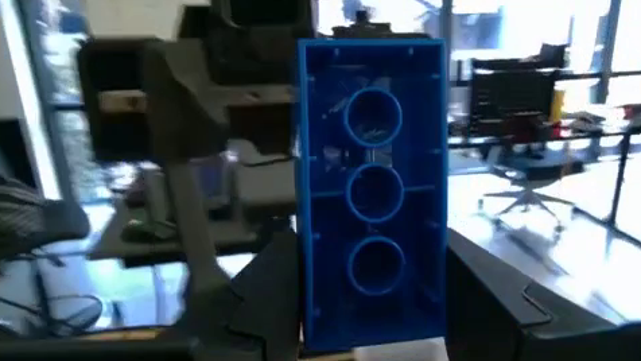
Pixel (96, 313) sits 2.04 m from the camera.
The camera is separated from pixel (621, 33) by 3.74 m.
Pixel (42, 92) has a depth from the camera of 3.32 m.
